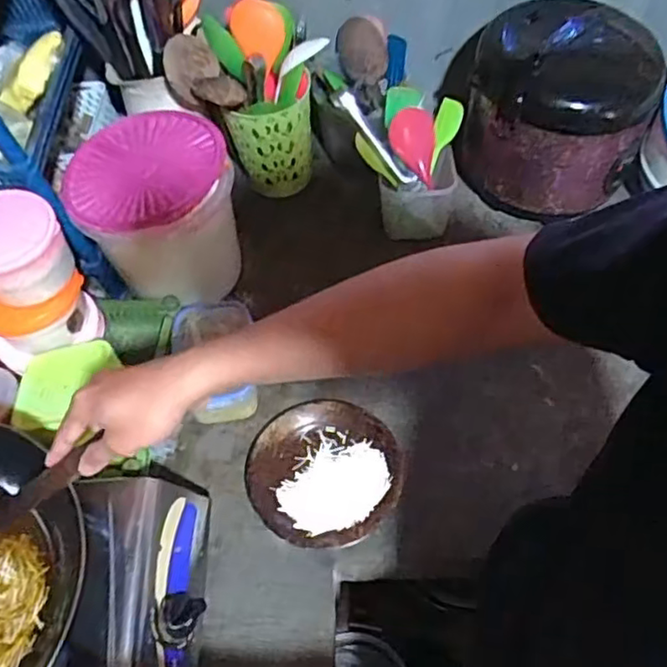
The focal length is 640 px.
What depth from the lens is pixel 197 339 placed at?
0.844m

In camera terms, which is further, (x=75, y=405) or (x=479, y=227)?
(x=479, y=227)

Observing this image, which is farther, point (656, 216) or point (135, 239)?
point (135, 239)

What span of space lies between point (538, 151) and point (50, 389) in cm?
69.5

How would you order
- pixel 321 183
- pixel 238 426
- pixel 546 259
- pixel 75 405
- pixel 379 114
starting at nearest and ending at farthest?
pixel 546 259 < pixel 75 405 < pixel 238 426 < pixel 379 114 < pixel 321 183

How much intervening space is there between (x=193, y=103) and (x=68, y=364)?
15.89 inches

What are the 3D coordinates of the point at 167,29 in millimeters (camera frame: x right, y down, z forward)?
(-223, -410, 897)

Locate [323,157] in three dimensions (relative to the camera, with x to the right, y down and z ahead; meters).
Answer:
(-0.015, -0.310, 1.141)

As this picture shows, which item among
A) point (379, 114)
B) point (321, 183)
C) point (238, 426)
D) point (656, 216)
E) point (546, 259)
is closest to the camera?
point (656, 216)

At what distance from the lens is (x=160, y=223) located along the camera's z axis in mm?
786

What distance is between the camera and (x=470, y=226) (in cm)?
102.8

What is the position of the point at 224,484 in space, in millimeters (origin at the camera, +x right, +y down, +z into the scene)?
(-138, 194, 819)

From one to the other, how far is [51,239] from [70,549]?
1.085 feet

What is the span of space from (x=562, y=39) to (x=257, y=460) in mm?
708

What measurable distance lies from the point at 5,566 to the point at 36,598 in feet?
0.154

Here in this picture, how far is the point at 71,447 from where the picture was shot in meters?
0.521

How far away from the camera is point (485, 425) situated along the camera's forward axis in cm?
86.3

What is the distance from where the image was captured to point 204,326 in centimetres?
84.6

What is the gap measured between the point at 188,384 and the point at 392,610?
1.032 meters

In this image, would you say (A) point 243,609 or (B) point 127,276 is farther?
(B) point 127,276

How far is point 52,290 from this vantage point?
75.9cm

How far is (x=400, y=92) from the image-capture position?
932 mm

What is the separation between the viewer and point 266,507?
0.775 m
